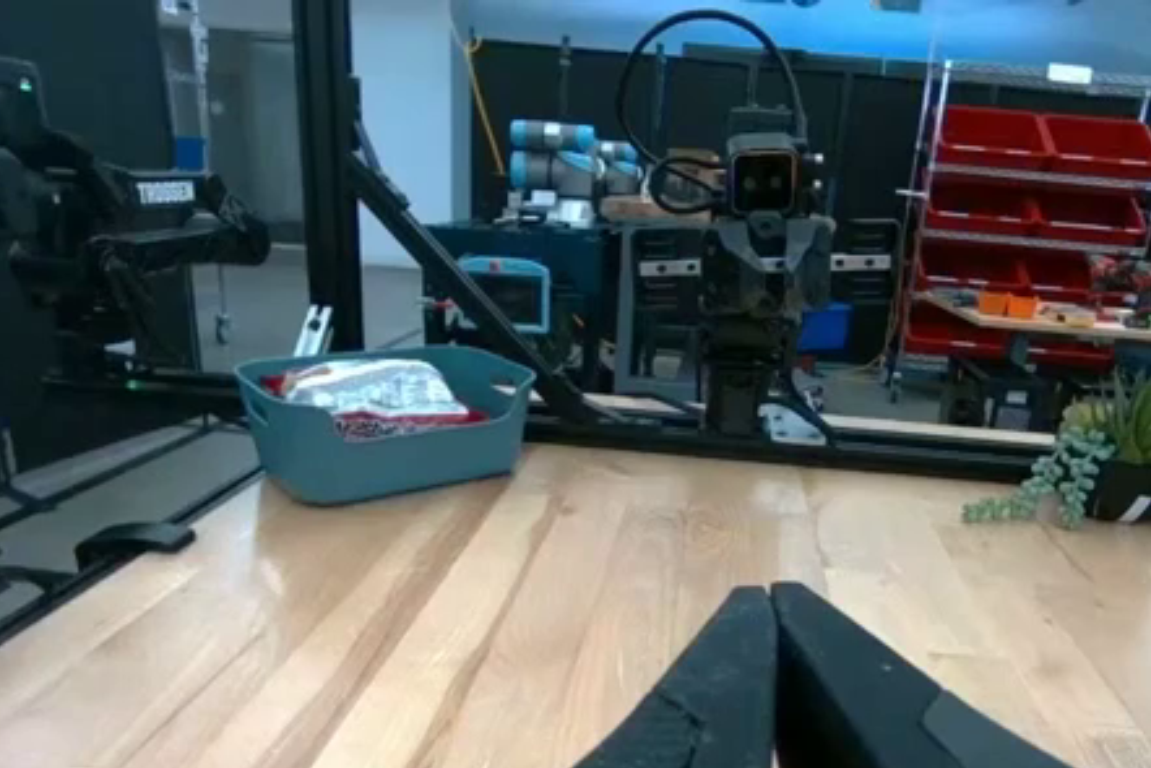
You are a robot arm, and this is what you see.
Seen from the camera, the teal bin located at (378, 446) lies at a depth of 58.8 centimeters.
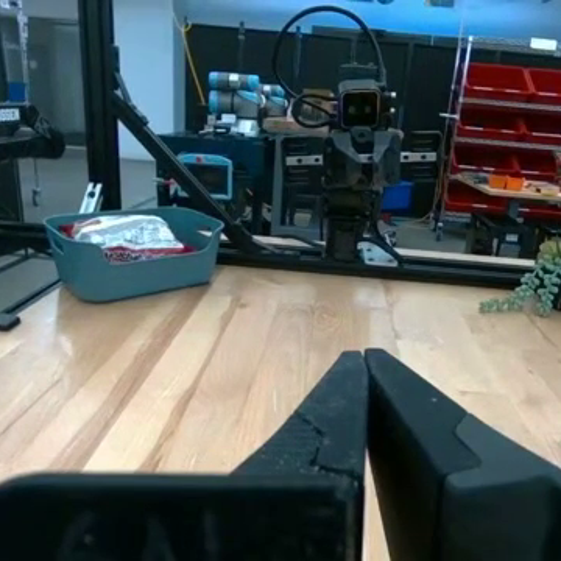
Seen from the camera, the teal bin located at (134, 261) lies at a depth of 58.8 centimeters.
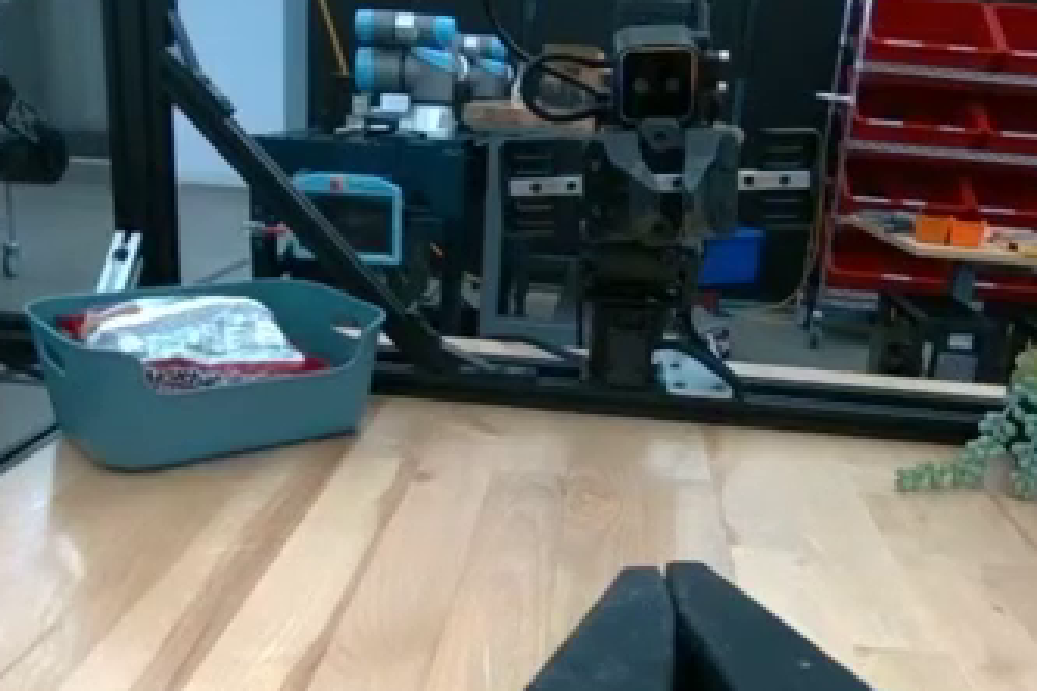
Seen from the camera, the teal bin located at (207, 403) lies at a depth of 59.2 centimeters.
